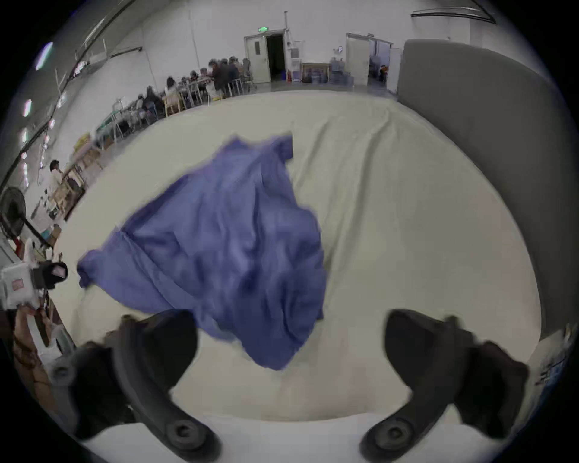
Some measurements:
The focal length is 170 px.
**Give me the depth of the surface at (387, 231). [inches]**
8.9 in

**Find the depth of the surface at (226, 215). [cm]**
24.1 cm

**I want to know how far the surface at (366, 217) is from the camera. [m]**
0.243 m

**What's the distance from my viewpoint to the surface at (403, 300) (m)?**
0.170 m

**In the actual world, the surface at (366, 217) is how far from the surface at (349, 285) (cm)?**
11.1 cm

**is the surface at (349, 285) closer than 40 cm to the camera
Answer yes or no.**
yes

